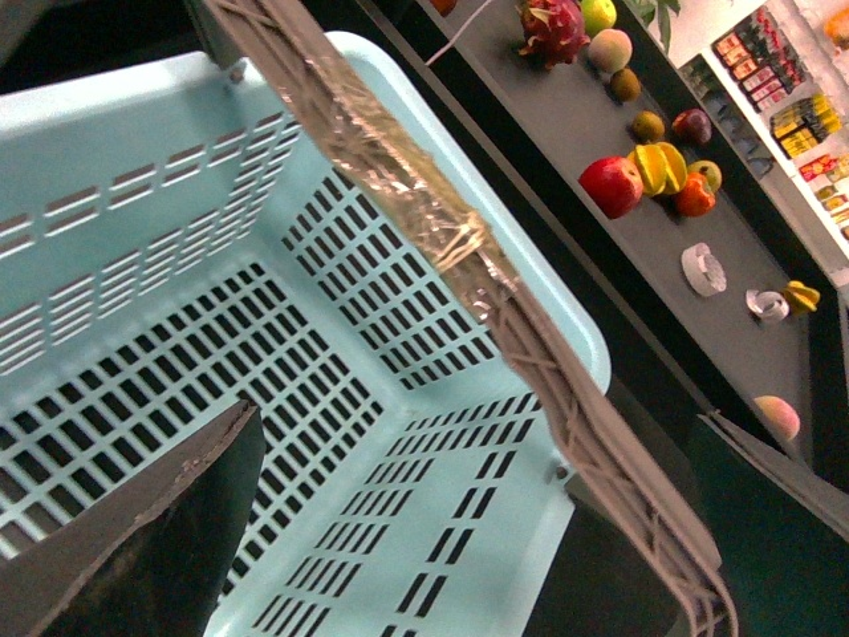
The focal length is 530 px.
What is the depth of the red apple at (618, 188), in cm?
86.8
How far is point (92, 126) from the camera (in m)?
0.211
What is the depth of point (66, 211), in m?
0.235
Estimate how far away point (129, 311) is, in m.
0.380
